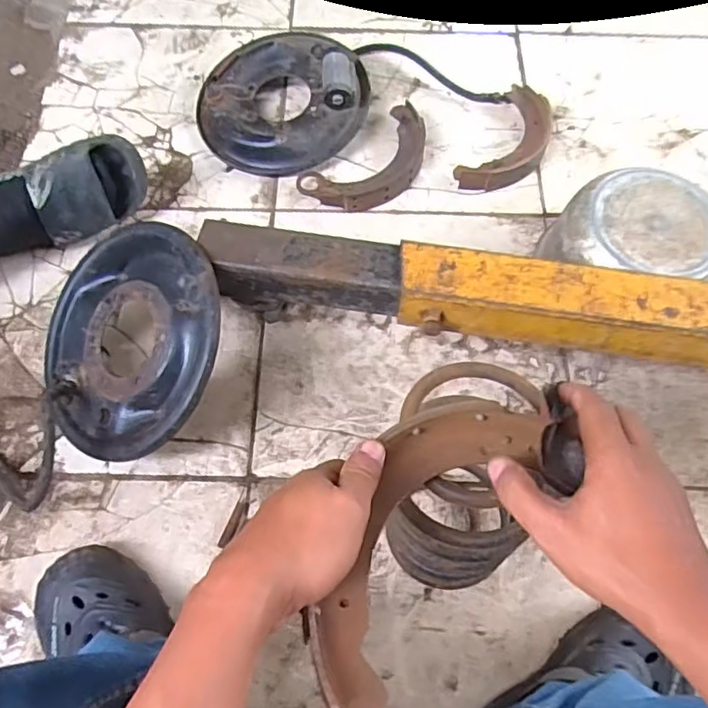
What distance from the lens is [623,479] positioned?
0.317 meters

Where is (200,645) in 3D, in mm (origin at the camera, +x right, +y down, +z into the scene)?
(-67, 129, 263)

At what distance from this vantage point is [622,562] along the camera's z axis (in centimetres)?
29.6

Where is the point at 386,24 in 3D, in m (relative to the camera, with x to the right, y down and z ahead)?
(0.056, -0.577, 1.045)

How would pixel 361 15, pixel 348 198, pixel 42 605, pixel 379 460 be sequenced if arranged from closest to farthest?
1. pixel 379 460
2. pixel 42 605
3. pixel 348 198
4. pixel 361 15

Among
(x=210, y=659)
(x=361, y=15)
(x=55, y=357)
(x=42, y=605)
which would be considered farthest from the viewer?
(x=361, y=15)

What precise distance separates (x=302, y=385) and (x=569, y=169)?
20.85 inches

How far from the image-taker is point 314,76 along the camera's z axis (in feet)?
3.073

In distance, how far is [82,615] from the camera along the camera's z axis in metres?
0.598

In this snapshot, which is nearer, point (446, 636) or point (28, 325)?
point (446, 636)

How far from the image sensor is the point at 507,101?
0.961 m

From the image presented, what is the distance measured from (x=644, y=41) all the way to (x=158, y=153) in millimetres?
849

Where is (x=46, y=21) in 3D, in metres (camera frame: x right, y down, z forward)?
(-0.528, -0.570, 1.024)

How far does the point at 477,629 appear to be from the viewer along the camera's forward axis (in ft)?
2.126

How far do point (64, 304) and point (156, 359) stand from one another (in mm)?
187

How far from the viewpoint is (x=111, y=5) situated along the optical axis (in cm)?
104.4

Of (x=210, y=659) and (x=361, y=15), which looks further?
(x=361, y=15)

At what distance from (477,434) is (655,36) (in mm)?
982

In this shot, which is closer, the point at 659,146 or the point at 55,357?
the point at 55,357

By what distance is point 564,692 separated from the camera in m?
0.507

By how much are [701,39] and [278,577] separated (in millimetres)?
1184

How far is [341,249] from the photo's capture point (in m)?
0.658

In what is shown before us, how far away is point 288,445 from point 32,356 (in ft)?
1.187
